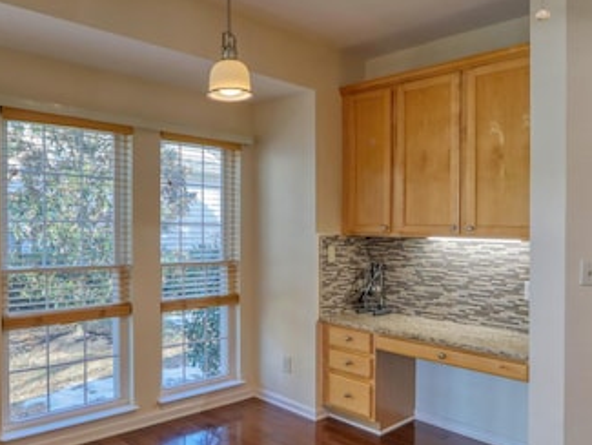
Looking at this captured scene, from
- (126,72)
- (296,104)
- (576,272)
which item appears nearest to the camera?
(576,272)

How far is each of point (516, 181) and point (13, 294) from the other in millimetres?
3057

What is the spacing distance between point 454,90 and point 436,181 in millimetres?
571

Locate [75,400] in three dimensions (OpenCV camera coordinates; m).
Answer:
(-1.48, 1.19, 3.17)

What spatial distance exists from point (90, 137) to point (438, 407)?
315 centimetres

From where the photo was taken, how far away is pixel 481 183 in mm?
3442

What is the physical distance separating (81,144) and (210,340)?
1853mm

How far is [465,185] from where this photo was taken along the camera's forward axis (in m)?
3.50

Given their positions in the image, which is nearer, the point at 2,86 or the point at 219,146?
the point at 2,86

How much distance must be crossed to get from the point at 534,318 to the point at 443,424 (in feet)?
4.56

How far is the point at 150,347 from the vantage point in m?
3.57

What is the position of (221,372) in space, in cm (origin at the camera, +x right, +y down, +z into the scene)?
(-63, 125, 417)

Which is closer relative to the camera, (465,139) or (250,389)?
(465,139)

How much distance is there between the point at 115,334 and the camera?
341cm

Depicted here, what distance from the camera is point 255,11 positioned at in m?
3.39

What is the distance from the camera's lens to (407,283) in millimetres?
4264

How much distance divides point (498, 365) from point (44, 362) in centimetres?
273

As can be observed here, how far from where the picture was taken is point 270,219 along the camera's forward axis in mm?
4265

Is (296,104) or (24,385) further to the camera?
(296,104)

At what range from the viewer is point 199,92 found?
3931 mm

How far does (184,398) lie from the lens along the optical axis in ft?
12.4

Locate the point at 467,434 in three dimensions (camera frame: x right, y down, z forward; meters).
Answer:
(1.16, 1.49, 3.78)

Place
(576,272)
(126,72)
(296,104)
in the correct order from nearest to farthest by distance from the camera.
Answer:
1. (576,272)
2. (126,72)
3. (296,104)
